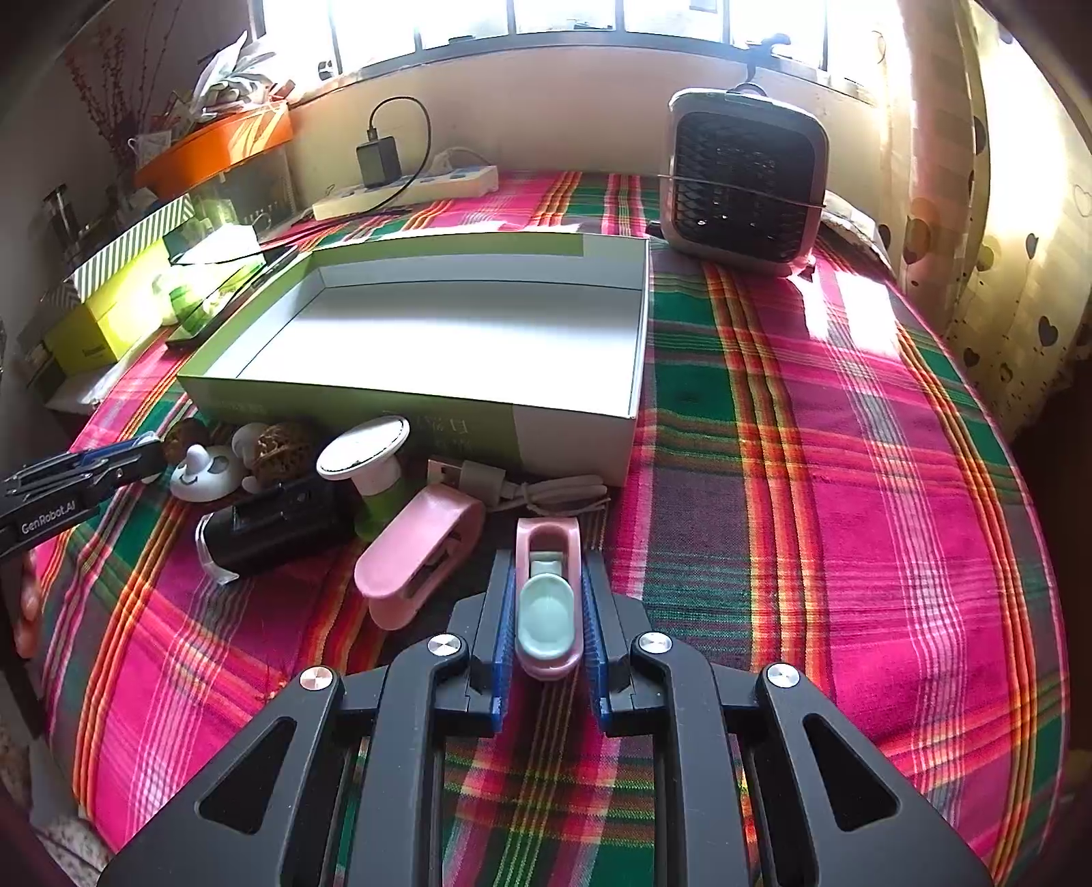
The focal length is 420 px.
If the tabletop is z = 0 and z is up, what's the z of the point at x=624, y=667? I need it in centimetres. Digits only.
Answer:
4.1
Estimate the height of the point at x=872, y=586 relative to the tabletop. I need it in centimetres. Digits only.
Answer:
0.0
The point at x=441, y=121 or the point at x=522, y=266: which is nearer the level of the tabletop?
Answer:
point at x=522, y=266
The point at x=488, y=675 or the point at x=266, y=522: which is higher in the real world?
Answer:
point at x=488, y=675
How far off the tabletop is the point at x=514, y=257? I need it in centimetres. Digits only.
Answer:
2.1
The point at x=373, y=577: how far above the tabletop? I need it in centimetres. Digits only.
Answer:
2.4
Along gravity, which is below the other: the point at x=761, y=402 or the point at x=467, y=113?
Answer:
point at x=761, y=402
